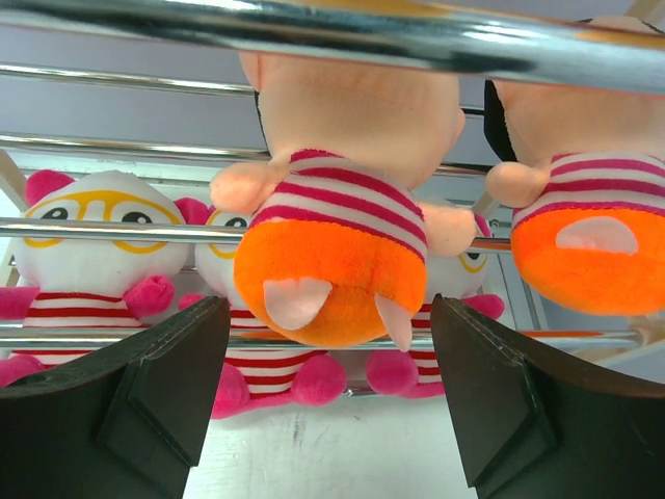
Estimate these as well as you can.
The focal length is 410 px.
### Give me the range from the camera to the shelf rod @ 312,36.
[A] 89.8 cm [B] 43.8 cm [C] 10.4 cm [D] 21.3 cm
[C]

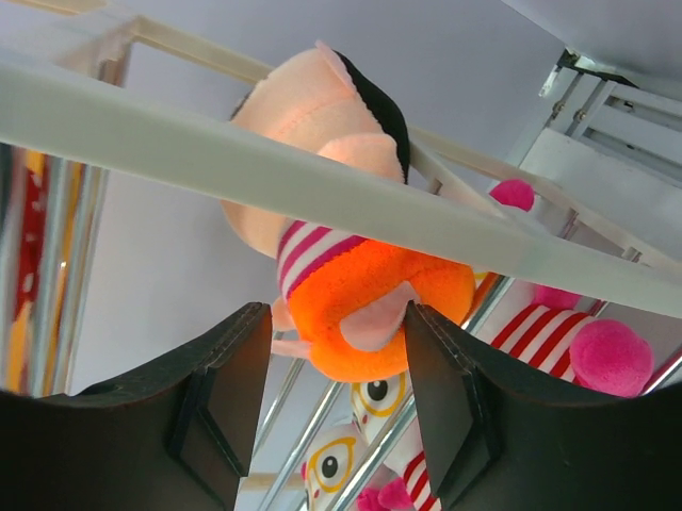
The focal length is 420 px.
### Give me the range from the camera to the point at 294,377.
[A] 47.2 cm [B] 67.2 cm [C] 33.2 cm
[C]

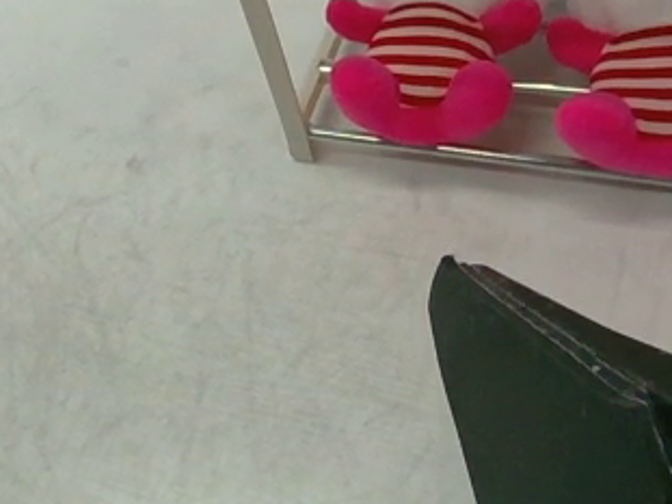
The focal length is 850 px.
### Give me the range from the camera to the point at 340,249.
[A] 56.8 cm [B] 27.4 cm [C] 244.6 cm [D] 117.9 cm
[A]

